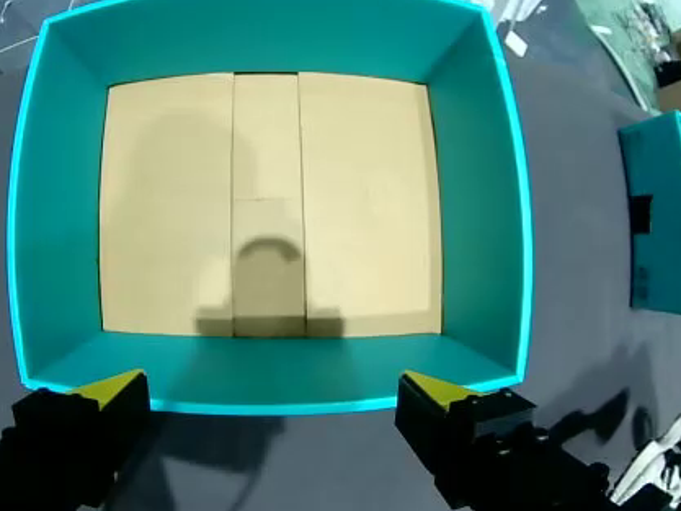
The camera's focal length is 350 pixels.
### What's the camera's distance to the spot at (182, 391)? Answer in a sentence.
The z-distance from the camera to the spot at (182, 391) is 0.195 meters.

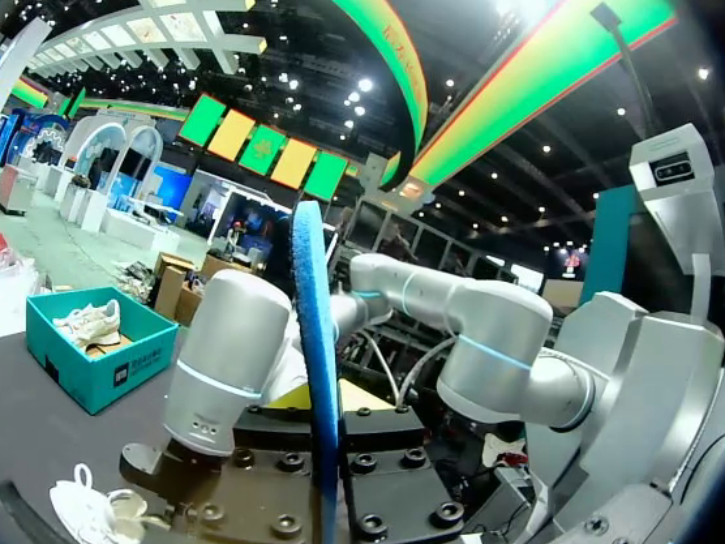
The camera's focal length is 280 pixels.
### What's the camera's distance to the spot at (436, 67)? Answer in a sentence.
The z-distance from the camera to the spot at (436, 67) is 3.956 meters.

